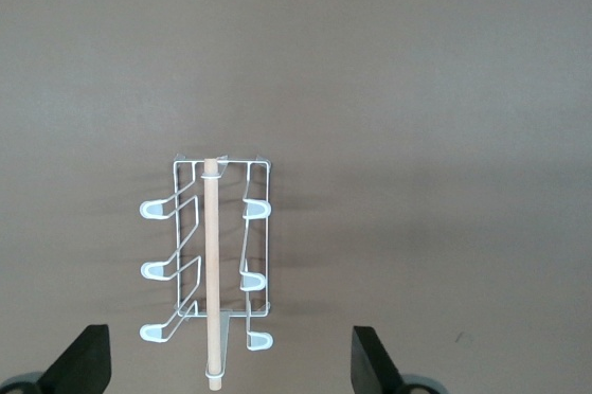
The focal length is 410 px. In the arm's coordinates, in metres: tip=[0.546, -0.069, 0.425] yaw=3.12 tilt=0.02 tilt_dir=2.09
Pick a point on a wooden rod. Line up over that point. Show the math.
Wooden rod: pixel (212, 214)
Going straight down, the gripper lands at: (246, 206)
Offset right in the image ≈ -0.030 m
Offset up in the image ≈ 0.016 m
Image right, in the arm's axes = (cos(yaw), sin(yaw)) = (cos(3.12), sin(3.12)) = (-1.000, 0.022)
Image up, in the arm's axes = (-sin(yaw), cos(yaw)) = (-0.022, -1.000)
Move = offset right × image right + offset up × image up = -0.030 × (-1.000, 0.022) + 0.016 × (-0.022, -1.000) = (0.030, -0.017) m
Target = tip + move = (0.546, -0.069) + (0.030, -0.017) = (0.576, -0.086) m
Distance to move = √(0.030² + (-0.017)²) = 0.034 m
Lined up before moving (within 0.02 m)? 0.034 ≥ 0.02, so no
